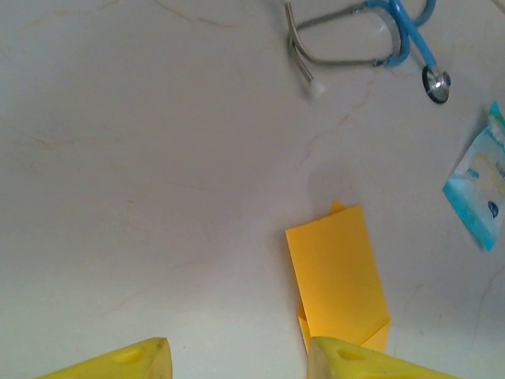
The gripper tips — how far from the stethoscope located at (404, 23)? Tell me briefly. The gap is 39.5 centimetres.
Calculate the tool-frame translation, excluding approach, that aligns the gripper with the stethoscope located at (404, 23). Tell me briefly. It's 16.8 centimetres to the right and 9.5 centimetres up.
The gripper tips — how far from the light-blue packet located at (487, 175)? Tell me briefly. The gap is 43.2 centimetres.
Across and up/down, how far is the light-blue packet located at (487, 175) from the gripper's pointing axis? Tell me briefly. You'd move 28.3 centimetres to the right and 5.8 centimetres down.
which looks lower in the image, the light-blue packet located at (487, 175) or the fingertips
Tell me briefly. The fingertips are lower in the image.
